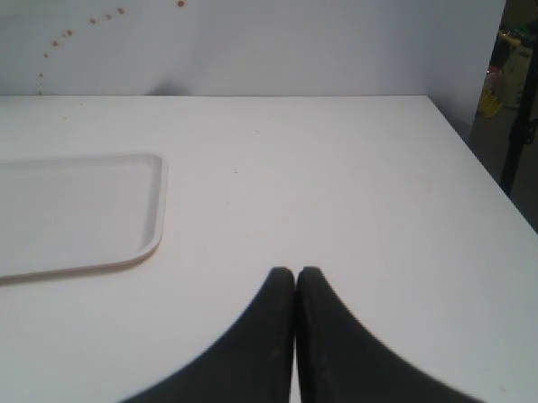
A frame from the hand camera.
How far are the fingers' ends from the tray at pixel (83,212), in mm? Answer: 388
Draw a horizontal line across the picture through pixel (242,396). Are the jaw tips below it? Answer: no
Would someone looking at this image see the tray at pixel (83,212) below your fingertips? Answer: no
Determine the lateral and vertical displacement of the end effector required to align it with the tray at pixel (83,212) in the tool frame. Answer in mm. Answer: left: 203, then down: 96
